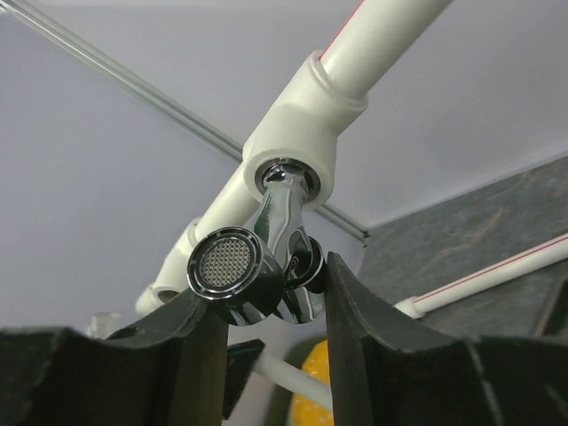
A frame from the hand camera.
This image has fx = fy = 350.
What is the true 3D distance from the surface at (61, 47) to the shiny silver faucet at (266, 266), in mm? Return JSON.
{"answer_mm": 874}
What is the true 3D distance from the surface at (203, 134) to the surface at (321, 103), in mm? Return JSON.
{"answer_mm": 697}
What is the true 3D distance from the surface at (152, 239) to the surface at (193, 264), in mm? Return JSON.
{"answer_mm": 647}
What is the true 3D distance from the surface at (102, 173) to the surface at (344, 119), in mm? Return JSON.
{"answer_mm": 674}
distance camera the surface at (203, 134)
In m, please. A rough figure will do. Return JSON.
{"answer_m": 0.79}
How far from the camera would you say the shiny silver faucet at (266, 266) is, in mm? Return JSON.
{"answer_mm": 95}
